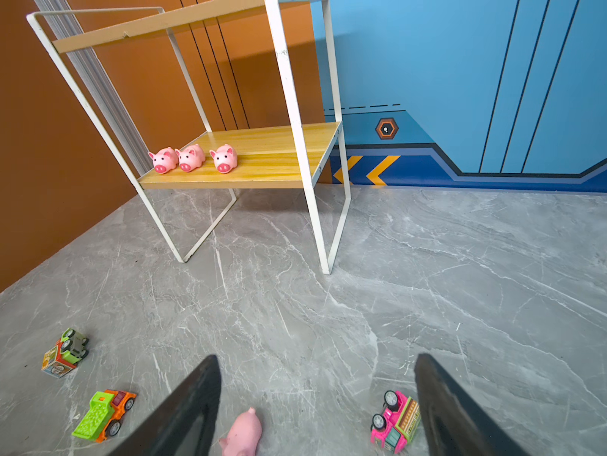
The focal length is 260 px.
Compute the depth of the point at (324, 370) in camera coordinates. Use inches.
Approx. 12.0 inches
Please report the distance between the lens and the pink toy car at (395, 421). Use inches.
Approx. 9.2 inches
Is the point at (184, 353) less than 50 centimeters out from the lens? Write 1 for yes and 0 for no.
1
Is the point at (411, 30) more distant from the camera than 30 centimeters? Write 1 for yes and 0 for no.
1
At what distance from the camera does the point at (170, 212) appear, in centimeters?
Approx. 66.2 centimeters
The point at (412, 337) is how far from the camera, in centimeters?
Approx. 31.1 centimeters
